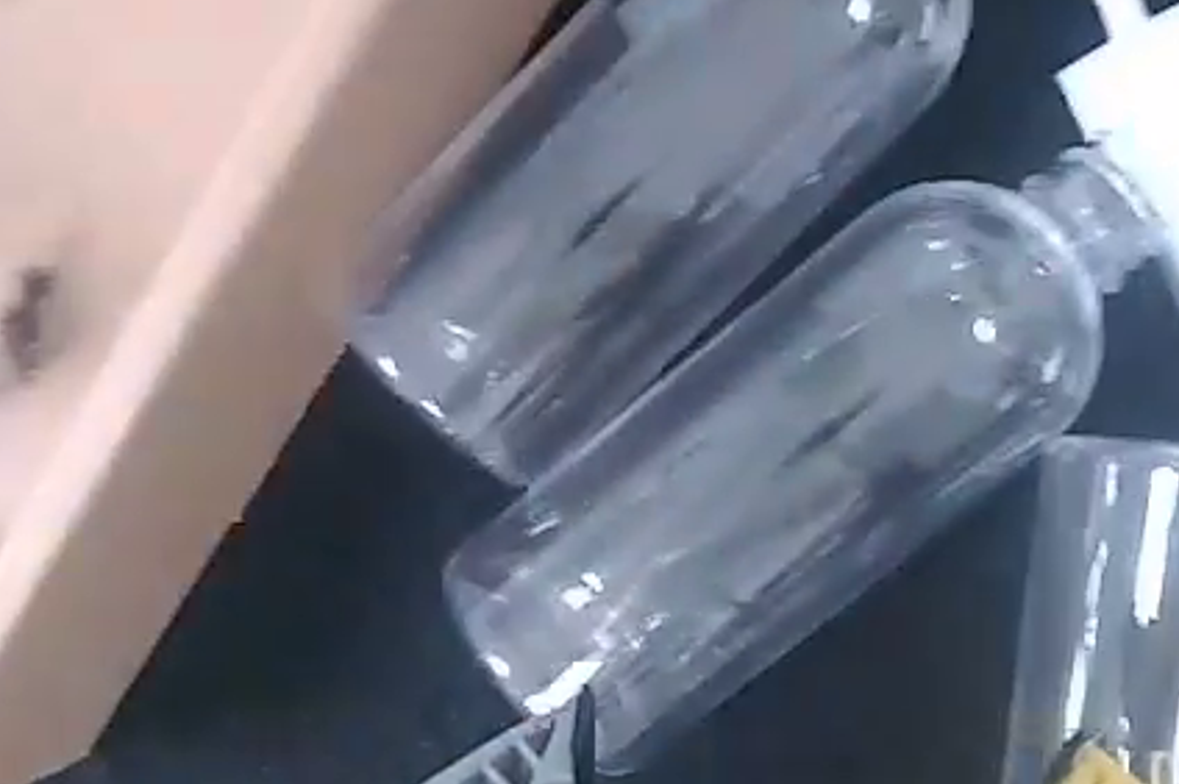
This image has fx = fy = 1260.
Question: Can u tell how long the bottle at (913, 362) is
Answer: It's 11.8 centimetres long.

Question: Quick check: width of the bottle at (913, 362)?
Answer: I'd say 4.3 centimetres.

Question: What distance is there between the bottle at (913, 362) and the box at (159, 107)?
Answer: It comes to 13.3 centimetres.

